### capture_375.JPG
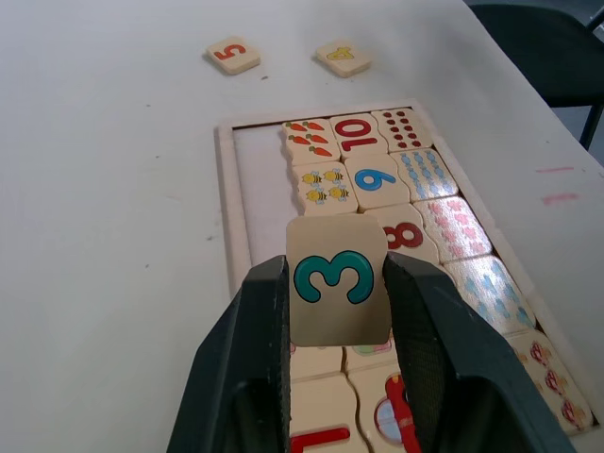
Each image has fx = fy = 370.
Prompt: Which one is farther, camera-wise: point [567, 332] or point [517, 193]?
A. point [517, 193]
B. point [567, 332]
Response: A

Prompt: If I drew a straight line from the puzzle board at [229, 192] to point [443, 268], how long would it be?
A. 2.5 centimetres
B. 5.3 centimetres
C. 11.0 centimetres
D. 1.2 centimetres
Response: C

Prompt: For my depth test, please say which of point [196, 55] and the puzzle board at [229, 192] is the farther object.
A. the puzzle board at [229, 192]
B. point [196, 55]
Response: B

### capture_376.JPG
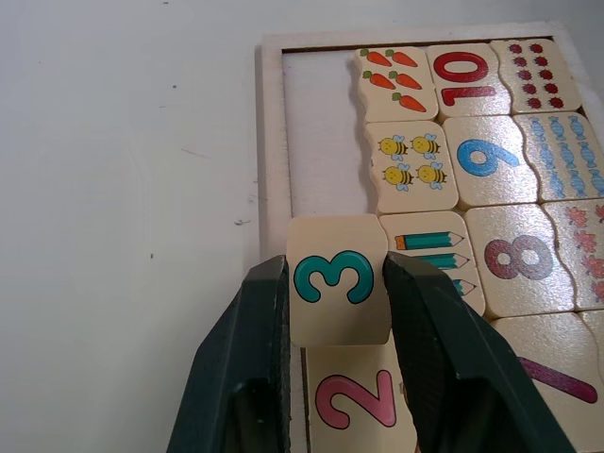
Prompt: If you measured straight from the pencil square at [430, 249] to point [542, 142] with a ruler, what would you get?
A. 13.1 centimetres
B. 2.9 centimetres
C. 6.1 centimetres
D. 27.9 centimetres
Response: C

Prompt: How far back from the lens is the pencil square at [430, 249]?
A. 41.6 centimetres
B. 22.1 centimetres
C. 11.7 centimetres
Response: C

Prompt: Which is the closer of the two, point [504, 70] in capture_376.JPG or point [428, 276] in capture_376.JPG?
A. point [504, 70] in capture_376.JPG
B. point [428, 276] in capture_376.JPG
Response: B

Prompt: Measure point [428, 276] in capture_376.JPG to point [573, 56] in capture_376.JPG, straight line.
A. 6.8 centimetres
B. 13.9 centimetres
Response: B

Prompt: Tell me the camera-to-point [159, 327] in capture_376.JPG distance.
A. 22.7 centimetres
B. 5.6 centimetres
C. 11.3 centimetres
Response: C

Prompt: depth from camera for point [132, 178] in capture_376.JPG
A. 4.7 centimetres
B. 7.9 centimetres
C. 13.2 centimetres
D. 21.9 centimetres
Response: C

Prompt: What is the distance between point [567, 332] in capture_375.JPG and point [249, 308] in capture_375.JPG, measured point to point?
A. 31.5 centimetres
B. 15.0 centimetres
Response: B

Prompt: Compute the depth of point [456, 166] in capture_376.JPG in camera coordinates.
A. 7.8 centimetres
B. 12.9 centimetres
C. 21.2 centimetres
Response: B

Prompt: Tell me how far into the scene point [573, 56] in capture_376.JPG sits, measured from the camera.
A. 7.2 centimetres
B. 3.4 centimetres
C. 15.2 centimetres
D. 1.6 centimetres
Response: C

